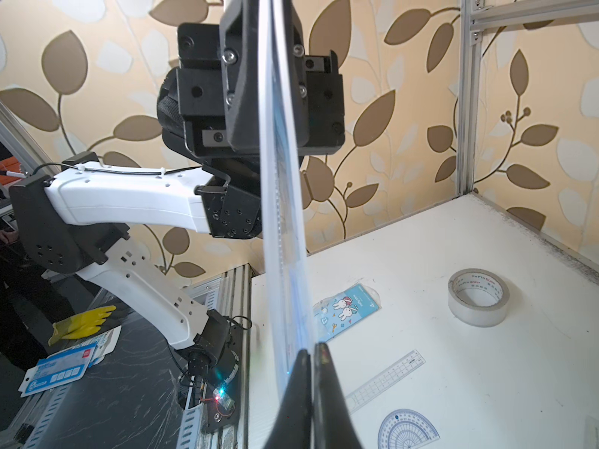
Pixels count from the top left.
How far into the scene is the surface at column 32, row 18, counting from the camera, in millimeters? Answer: Estimated at 480 millimeters.
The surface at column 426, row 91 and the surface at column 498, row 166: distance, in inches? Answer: Looks like 10.6 inches.
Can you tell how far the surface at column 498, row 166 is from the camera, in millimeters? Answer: About 650 millimeters.
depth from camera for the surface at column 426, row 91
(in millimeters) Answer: It's 647 millimeters away.
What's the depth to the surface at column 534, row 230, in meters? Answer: The depth is 0.575 meters.
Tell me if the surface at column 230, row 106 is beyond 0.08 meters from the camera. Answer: yep
